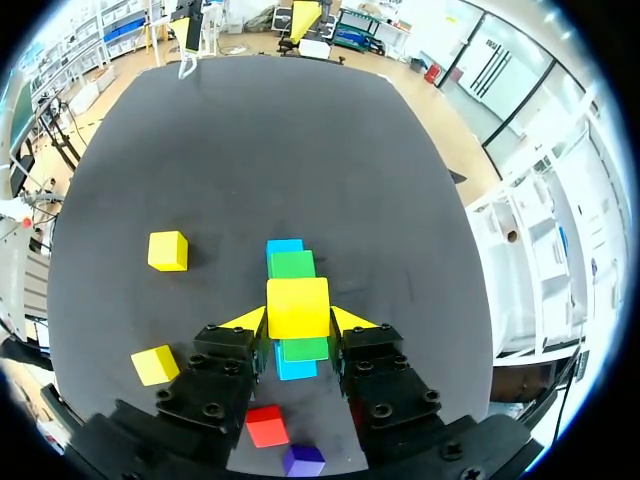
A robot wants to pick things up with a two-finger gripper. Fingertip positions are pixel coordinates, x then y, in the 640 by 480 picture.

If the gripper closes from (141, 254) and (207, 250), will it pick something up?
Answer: Yes

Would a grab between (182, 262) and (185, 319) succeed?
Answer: No

